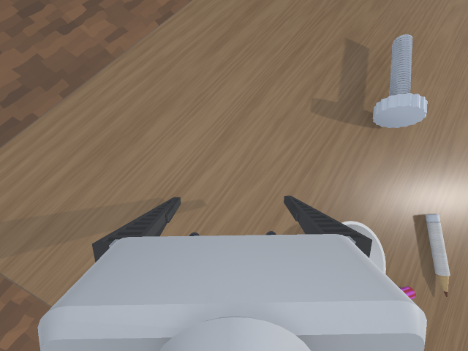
- camera image wise should i go up or down to be aiming at point (285, 159)
- Up
- In the gripper frame, how far must I translate up or down so I'm aligned with the marker @ (438, 250)?
- 3 inches down
- Which direction, left or right, aligns the end effector with the bolt @ (400, 82)?
- Right
- Compute the x-y correction (gripper frame, no approach) needed to point the gripper at point (261, 12).
- 1 inch right, 7 inches up
- How far in front of the tool tip does the marker @ (438, 250) sit along the approach axis, ignoring sideways offset?
- 2 inches
